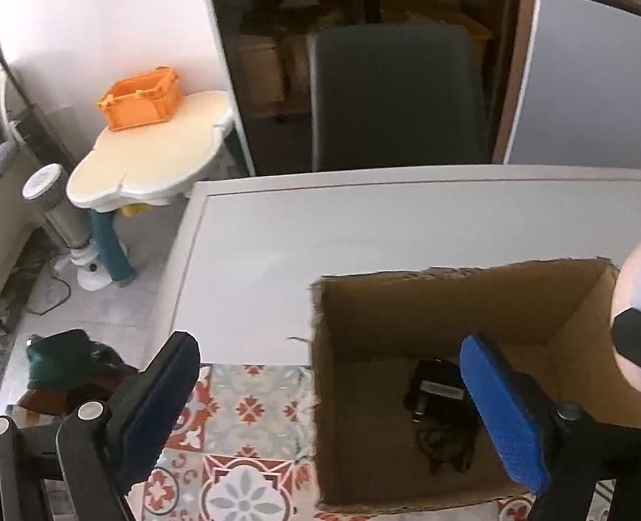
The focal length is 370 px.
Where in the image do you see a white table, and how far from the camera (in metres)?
(394,213), 0.479 metres

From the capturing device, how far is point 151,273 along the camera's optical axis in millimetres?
1409

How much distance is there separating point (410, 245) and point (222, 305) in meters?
0.24

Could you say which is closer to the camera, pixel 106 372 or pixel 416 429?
pixel 416 429

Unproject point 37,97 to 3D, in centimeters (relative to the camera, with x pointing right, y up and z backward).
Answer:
(-140.0, 76.1, -127.1)

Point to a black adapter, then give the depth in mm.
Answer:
[439, 384], 292 mm

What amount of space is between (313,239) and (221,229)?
0.432 feet

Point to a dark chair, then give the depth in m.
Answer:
(394, 93), 0.721 m

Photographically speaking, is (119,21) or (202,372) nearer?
(202,372)

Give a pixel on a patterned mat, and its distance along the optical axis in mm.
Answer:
[245, 435], 326 mm

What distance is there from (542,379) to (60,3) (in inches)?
72.96

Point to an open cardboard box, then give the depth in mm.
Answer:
(460, 309), 263 mm

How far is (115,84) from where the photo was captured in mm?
1194

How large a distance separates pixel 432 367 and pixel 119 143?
1310 mm

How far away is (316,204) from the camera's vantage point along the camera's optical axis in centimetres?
50.5

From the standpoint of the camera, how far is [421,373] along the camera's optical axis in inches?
12.08

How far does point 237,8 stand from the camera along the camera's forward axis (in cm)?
83.9

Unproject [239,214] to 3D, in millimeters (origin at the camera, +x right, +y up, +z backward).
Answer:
(-114, 65, -509)

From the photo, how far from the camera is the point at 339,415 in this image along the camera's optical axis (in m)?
0.32

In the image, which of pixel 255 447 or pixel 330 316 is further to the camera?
pixel 255 447

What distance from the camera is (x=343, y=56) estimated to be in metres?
0.68

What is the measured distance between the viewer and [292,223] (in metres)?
0.49
